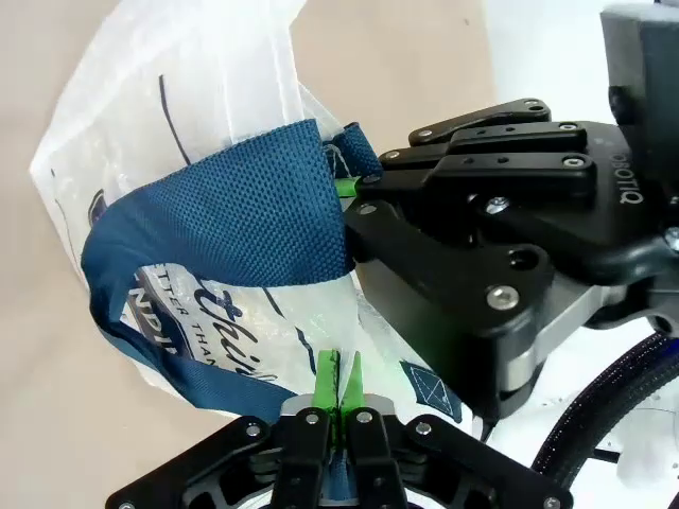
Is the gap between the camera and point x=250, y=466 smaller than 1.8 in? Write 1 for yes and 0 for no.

0

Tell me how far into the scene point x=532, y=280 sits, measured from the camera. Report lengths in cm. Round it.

Around 7 cm

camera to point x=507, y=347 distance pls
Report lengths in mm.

Around 63 mm

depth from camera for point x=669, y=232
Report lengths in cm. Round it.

Around 6 cm

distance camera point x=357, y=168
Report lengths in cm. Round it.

Around 12 cm

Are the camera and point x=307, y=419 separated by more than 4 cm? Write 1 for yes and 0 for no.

1

